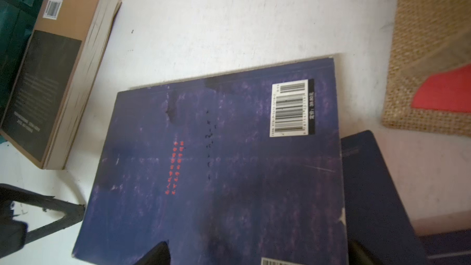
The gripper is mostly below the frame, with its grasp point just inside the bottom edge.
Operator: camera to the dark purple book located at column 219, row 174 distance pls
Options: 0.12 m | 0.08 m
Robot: 0.12 m
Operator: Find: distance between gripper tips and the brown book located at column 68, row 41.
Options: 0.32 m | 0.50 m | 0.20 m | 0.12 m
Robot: 0.32 m
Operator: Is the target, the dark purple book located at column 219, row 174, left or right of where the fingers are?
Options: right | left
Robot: left
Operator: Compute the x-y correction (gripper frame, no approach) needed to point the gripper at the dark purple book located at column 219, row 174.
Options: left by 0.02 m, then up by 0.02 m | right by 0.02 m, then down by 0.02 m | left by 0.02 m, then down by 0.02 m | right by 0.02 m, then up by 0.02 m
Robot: left by 0.02 m, then up by 0.02 m
